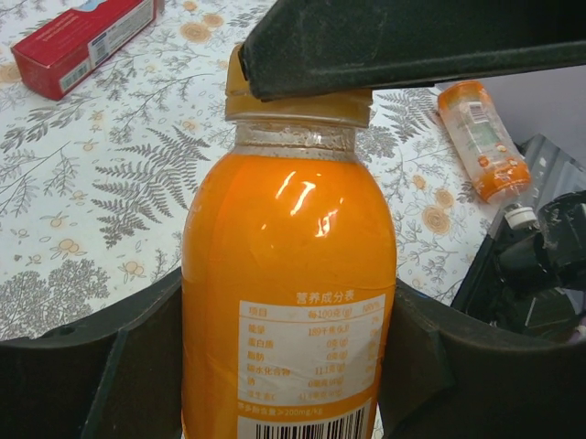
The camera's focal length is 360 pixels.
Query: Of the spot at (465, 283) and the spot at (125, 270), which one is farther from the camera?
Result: The spot at (465, 283)
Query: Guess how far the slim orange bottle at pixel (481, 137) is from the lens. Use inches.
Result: 18.7 in
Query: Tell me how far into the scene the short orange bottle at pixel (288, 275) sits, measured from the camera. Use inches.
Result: 3.1 in
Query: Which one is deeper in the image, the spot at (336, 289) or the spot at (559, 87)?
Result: The spot at (559, 87)
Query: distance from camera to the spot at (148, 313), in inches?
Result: 3.4 in
